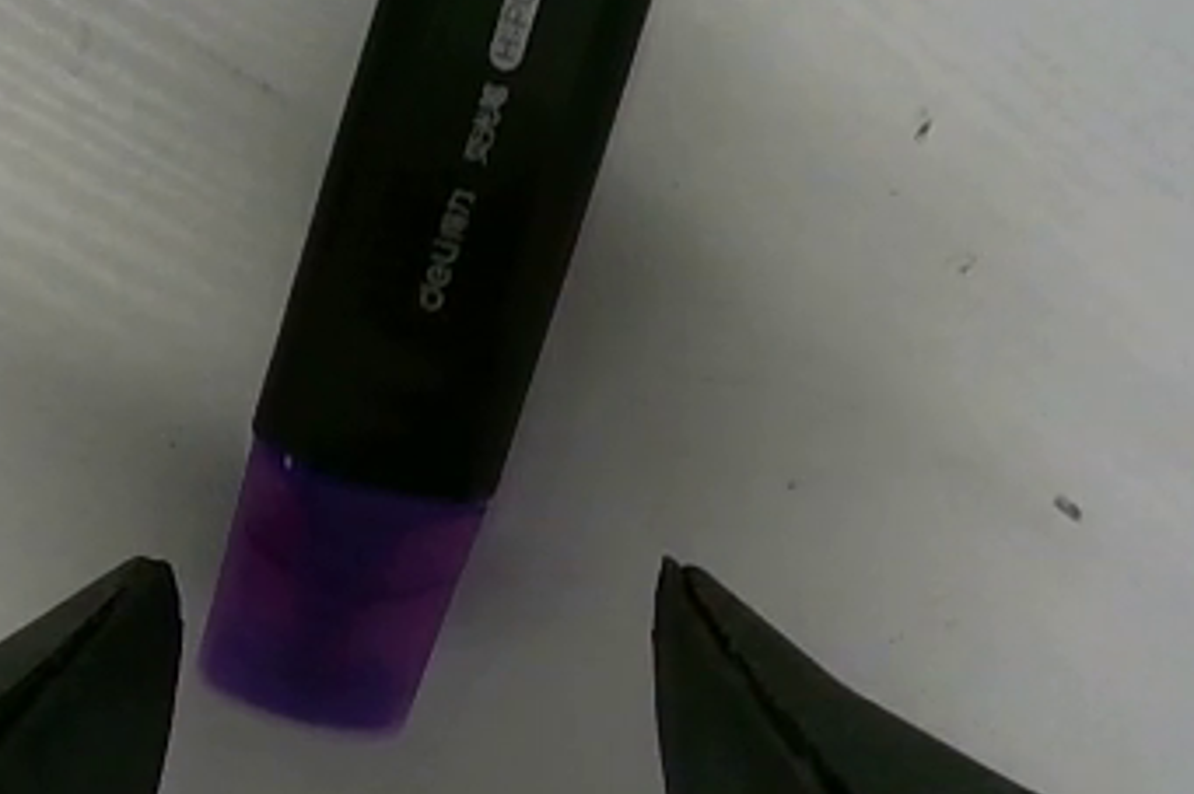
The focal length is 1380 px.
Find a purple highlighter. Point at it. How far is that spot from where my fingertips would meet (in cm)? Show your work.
Where the fingertips would meet: at (412, 593), depth ~ 14.9 cm
Purple highlighter: at (495, 61), depth ~ 13.1 cm
Ahead = object depth - fingertip depth = 13.1 - 14.9 = -1.8 cm
Right of the fingertips ~ 0.9 cm
Down from the fingertips ~ -5.3 cm
Straight-line distance = sqrt(ahead**2 + right**2 + down**2) = sqrt((-1.8)**2 + 0.9**2 + (-5.3)**2) = 5.7 cm
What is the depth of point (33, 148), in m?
0.146
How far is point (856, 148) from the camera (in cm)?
14.7
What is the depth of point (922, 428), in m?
0.161
